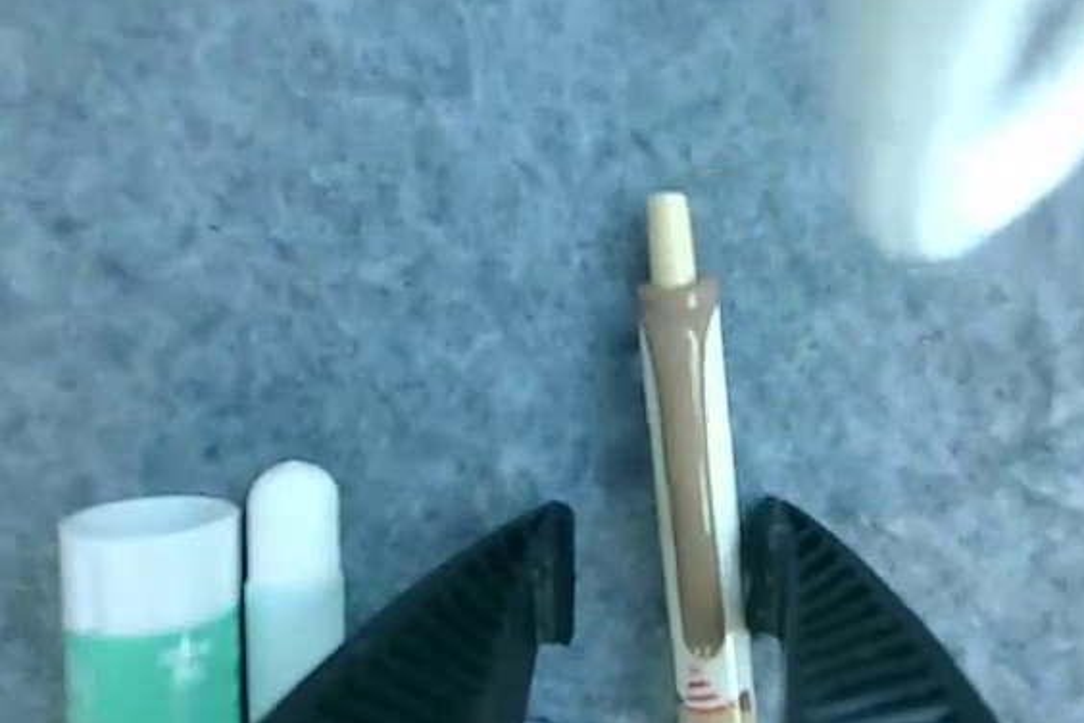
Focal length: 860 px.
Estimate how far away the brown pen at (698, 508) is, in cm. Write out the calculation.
Physical size ≈ 1.0 cm
Edge pixels: (658, 512), (737, 505)
Size in pixels = sqrt((737 - 658)^2 + (512 - 505)^2) = 79 px
Depth = focal length * physical size / size in pixels = 860 * 1.0 / 79 = 10.9 cm
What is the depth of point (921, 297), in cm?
11.6
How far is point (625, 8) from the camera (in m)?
0.111
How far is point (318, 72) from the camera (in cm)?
11.0
